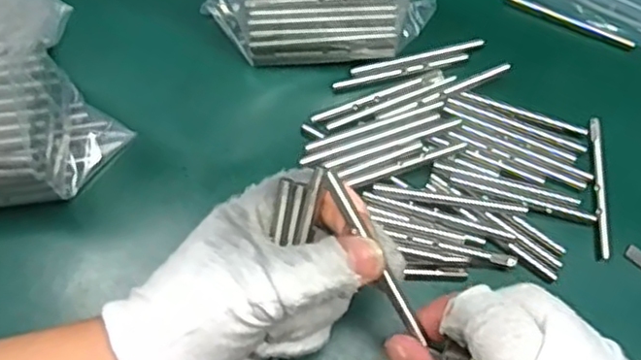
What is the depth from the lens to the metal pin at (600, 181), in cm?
37.4
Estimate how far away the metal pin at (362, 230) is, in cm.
28.2
